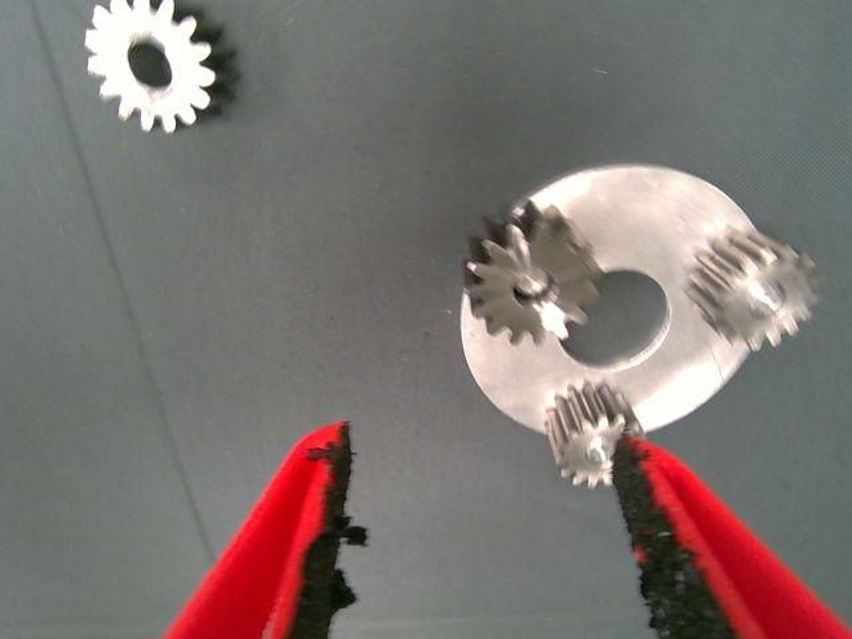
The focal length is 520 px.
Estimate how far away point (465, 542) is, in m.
0.317
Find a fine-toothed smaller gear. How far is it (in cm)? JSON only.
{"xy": [752, 286], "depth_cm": 19.8}
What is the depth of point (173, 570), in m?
0.326
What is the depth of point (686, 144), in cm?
20.9
